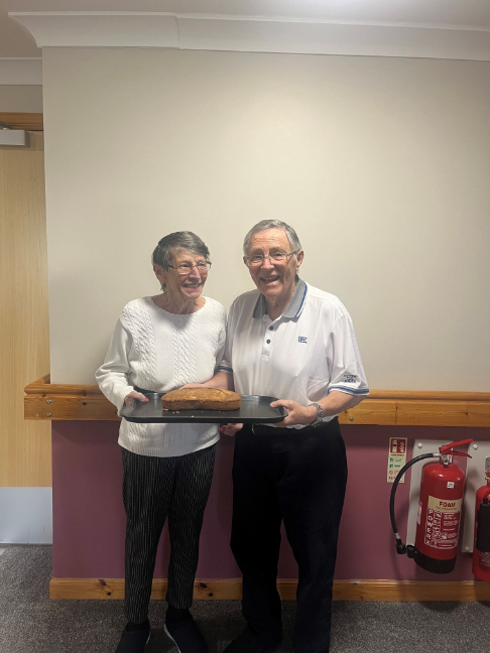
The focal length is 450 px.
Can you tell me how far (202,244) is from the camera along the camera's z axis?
1750 millimetres

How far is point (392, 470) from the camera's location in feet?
7.00

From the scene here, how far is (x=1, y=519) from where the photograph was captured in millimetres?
2561

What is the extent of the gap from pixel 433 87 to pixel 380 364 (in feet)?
4.15

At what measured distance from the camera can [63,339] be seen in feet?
6.72

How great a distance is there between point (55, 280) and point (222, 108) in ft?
3.49

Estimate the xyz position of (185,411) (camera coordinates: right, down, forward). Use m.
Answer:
(-0.21, 0.30, 1.57)

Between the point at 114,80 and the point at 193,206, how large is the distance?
0.64 metres

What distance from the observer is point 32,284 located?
8.25ft

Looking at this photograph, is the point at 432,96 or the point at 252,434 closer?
the point at 252,434

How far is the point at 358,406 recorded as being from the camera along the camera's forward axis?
6.68 feet

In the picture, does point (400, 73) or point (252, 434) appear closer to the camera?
point (252, 434)

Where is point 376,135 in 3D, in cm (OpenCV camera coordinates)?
(59, -86, 202)

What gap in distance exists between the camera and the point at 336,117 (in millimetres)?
2012

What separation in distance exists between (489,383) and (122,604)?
2.00m

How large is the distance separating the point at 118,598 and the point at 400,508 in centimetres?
141

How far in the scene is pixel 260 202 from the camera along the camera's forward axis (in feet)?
6.62

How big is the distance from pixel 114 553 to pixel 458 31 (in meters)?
2.81

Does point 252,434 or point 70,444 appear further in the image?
point 70,444

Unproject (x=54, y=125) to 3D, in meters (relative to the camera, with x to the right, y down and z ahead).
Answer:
(-0.83, -0.88, 1.96)

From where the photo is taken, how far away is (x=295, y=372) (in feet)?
5.25
